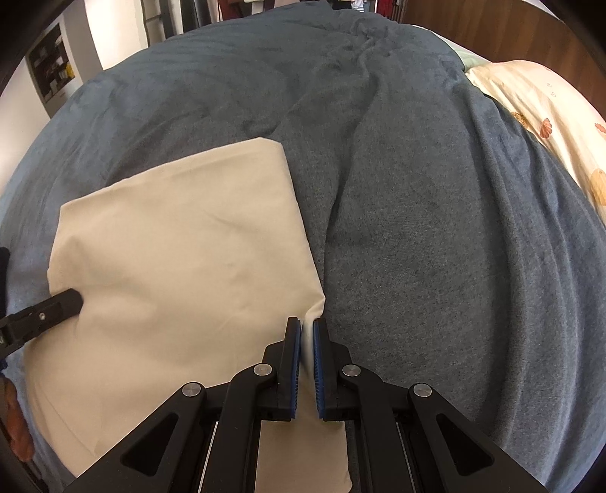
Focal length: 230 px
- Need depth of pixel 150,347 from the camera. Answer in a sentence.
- Pixel 150,347 is at a depth of 11.7 centimeters.
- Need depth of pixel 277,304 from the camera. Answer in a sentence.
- Pixel 277,304 is at a depth of 12.3 centimeters.
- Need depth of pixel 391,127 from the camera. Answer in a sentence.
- Pixel 391,127 is at a depth of 18.4 centimeters.
